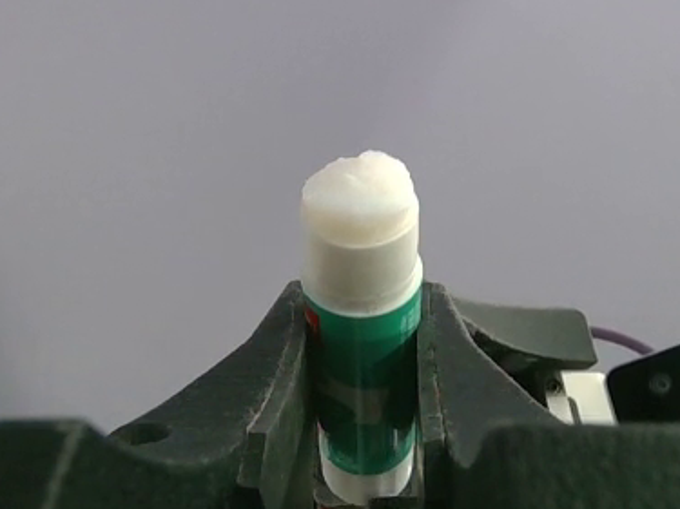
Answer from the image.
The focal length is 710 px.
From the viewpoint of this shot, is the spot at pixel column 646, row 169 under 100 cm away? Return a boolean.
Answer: True
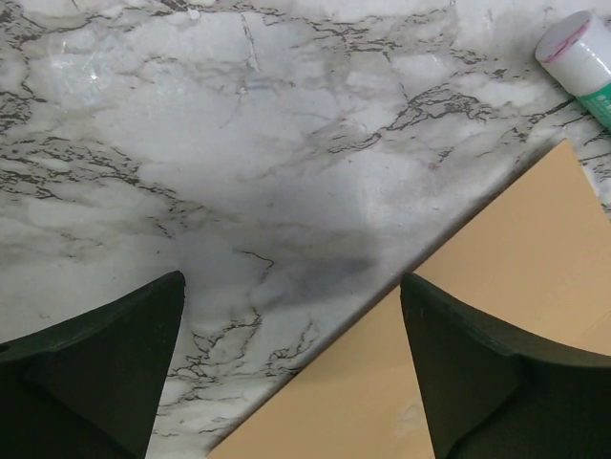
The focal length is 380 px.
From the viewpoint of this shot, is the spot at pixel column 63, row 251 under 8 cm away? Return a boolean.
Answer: False
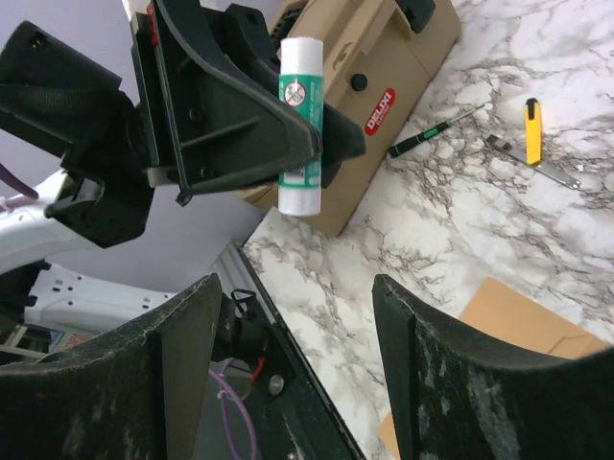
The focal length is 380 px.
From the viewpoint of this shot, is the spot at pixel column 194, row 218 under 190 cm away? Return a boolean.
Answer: True
